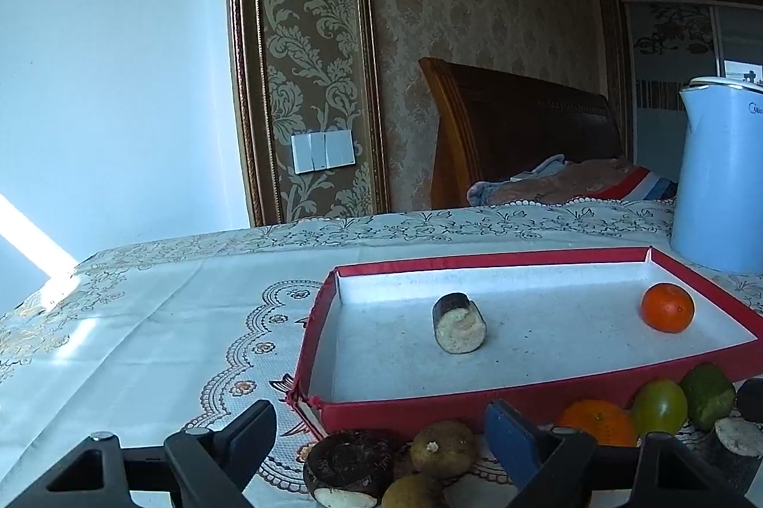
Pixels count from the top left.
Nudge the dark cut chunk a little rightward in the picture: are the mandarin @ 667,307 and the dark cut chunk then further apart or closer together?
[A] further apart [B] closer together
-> B
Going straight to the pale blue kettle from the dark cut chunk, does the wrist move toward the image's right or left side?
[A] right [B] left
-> A
